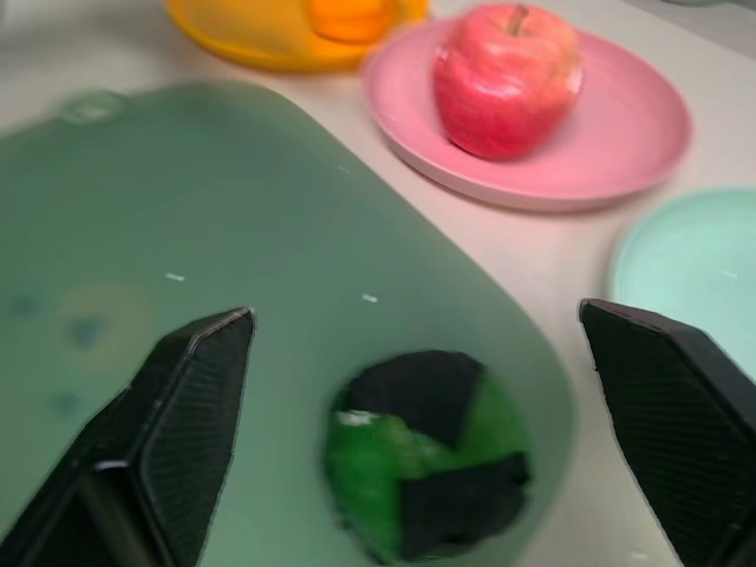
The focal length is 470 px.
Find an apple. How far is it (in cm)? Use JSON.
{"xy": [507, 76], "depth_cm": 22.6}
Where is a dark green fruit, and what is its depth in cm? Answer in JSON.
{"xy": [425, 454], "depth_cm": 12.4}
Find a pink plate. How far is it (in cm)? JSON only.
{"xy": [626, 129], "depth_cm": 28.3}
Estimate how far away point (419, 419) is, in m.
0.128
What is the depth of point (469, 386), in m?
0.137
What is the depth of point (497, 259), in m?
0.227
